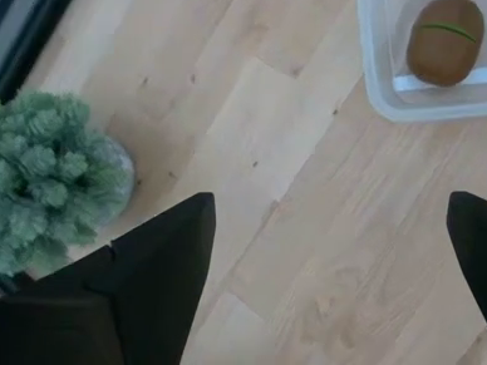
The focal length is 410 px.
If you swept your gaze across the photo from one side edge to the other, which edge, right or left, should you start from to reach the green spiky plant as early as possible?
left
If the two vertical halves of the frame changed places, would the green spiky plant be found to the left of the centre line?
no
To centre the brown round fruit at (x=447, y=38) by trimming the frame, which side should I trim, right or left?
left
